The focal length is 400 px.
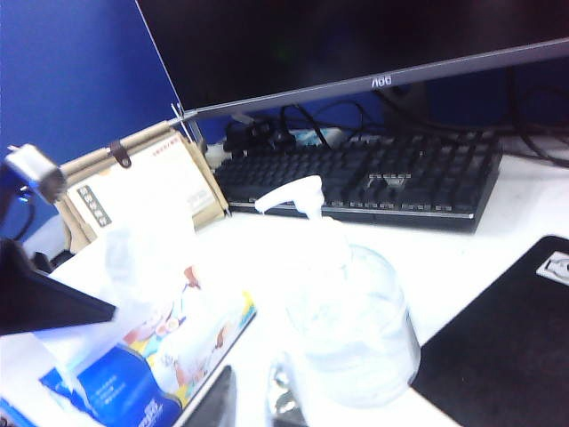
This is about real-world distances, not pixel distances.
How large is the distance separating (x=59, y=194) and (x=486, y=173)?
395mm

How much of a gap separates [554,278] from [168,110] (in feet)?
2.461

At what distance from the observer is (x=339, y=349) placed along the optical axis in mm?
264

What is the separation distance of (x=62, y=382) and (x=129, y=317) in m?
0.064

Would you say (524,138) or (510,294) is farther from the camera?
(524,138)

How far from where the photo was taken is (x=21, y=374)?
1.403ft

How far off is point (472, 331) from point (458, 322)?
0.043ft

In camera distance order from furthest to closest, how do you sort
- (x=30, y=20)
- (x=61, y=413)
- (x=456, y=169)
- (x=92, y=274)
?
1. (x=30, y=20)
2. (x=456, y=169)
3. (x=61, y=413)
4. (x=92, y=274)

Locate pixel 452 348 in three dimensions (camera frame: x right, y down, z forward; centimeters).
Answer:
(12.1, 10.2, 30.3)

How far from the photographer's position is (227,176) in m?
0.634

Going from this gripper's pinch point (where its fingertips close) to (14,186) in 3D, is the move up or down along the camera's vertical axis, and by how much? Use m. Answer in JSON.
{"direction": "up", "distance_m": 0.055}

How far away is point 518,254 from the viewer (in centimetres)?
36.5

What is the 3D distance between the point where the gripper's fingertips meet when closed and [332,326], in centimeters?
17.4

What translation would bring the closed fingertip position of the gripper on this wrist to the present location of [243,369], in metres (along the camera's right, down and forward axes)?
(-0.031, 0.097, 0.251)

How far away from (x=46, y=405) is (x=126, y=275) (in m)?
0.178

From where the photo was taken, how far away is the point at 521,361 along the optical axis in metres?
0.278

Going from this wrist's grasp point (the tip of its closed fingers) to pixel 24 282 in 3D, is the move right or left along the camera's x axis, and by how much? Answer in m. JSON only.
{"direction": "left", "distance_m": 0.163}

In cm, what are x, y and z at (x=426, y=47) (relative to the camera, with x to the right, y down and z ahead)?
(14.5, -17.4, 43.1)

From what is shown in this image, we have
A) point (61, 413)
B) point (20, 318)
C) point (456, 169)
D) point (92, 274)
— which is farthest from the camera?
point (456, 169)

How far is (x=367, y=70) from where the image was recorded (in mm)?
469

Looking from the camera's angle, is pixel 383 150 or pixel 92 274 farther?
pixel 383 150

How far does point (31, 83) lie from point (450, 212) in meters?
0.660

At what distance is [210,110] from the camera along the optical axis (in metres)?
0.588

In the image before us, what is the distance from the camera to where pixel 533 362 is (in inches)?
10.82

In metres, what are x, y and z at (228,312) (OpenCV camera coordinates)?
(-0.054, 0.089, 0.357)

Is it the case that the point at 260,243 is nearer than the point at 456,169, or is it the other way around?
the point at 456,169

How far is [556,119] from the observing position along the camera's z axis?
0.512m
